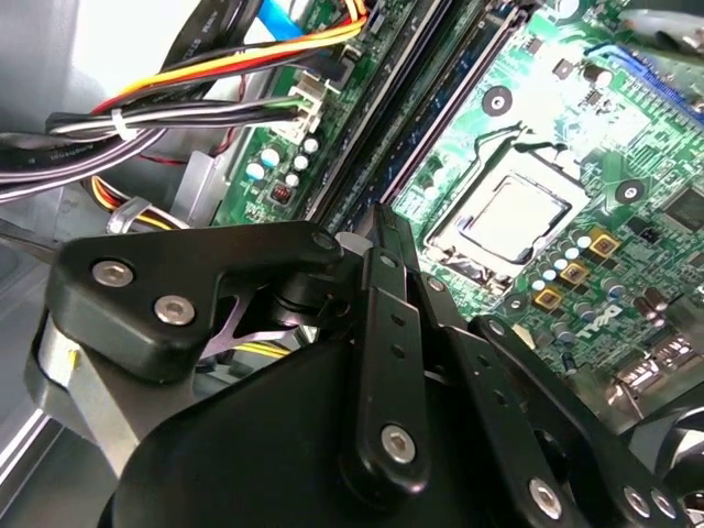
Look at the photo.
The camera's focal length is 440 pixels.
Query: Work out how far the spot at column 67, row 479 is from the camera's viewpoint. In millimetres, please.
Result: I'd say 202 millimetres.
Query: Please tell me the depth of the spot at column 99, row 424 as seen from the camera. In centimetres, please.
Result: Close to 6.9 centimetres.
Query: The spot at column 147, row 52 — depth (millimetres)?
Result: It's 188 millimetres away.
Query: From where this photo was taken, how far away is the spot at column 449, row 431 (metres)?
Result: I'd estimate 0.080 metres.
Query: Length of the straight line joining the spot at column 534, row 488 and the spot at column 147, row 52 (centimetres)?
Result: About 21.1 centimetres apart.
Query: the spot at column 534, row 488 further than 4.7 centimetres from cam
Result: yes
